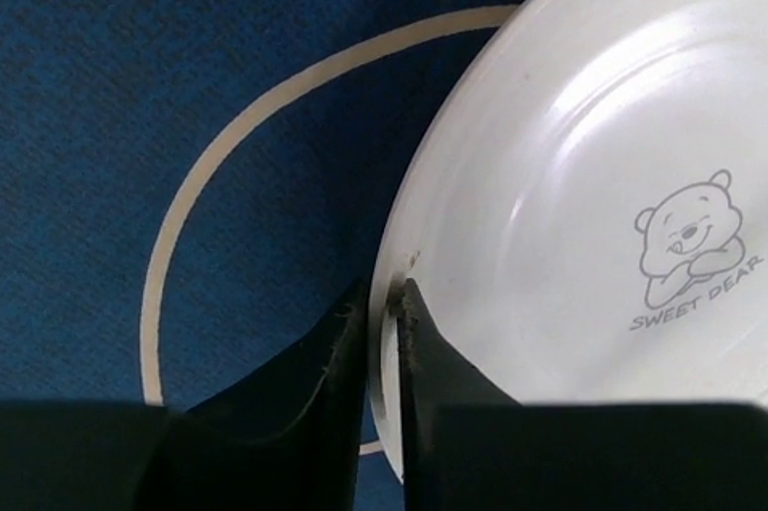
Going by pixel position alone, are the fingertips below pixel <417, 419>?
no

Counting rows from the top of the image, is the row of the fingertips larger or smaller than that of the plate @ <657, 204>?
larger

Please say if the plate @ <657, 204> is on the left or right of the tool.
right

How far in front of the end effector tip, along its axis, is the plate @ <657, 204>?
0.03 meters

